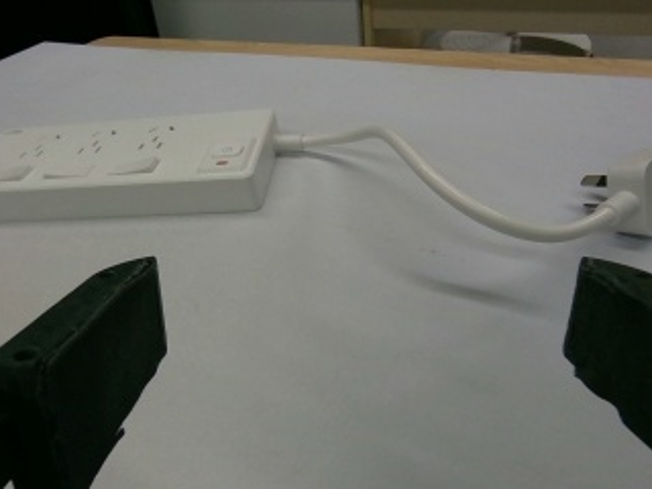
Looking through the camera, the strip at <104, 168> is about 27.2 cm away.
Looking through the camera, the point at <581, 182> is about 23.1 cm away.
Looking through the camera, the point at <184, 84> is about 43.3 cm away.
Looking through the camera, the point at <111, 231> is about 26.4 cm away.
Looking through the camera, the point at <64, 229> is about 27.1 cm away.
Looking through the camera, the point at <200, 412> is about 16.9 cm away.
